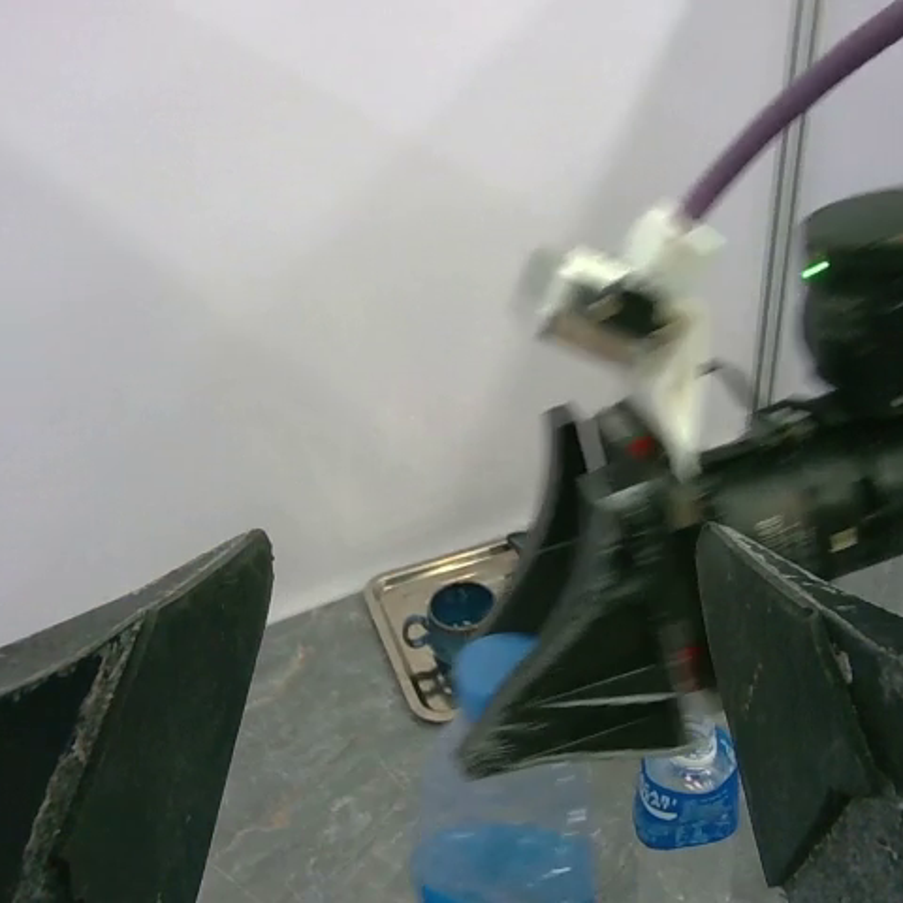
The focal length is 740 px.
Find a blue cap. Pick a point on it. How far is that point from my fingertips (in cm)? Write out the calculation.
Where the fingertips would meet: pixel (484, 547), depth: about 14.9 cm
Blue cap: pixel (488, 659), depth: about 26.5 cm
Ahead = object depth - fingertip depth = 26.5 - 14.9 = 11.6 cm
Right of the fingertips: about 0.0 cm
Down from the fingertips: about 5.5 cm
Distance = sqrt(ahead^2 + right^2 + down^2) = sqrt(11.6^2 + 0.0^2 + 5.5^2) = 12.8 cm
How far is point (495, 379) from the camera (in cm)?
93.4
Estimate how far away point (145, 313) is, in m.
0.707
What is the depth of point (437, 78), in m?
0.756
